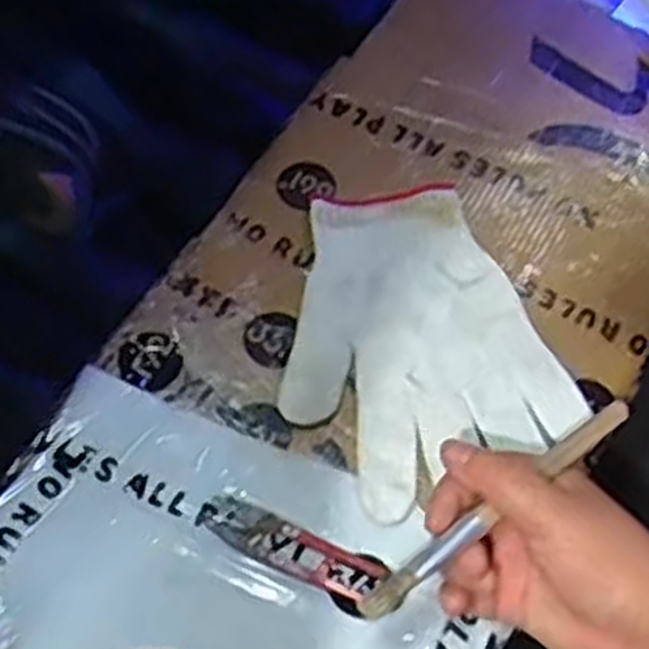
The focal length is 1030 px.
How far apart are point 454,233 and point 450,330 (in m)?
0.059

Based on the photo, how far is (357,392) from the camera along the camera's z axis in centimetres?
54.1

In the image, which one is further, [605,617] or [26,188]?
[26,188]

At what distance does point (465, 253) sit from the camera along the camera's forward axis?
22.92 inches

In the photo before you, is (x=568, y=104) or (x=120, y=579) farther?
(x=568, y=104)

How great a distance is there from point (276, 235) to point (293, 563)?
192mm

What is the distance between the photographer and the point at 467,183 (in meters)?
0.611

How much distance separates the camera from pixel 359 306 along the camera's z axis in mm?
567

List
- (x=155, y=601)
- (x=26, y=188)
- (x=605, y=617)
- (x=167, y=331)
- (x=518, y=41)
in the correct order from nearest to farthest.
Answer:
1. (x=605, y=617)
2. (x=155, y=601)
3. (x=167, y=331)
4. (x=26, y=188)
5. (x=518, y=41)

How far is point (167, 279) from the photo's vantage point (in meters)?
0.573

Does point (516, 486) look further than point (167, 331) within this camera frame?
No

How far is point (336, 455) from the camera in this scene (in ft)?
1.722

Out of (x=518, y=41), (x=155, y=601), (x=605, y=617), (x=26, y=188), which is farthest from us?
(x=518, y=41)

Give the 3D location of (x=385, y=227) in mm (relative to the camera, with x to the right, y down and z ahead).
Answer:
(34, -53, 582)

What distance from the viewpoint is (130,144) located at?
0.687 metres

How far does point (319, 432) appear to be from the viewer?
0.531m

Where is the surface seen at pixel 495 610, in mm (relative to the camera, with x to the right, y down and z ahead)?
(82, 137, 487)

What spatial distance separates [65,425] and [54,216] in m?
0.147

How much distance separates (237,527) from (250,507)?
12 millimetres

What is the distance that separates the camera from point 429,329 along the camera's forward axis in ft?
1.853

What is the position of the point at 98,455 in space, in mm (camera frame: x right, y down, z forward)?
(-114, 67, 515)

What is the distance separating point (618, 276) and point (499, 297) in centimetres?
6.8

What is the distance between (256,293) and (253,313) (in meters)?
0.012
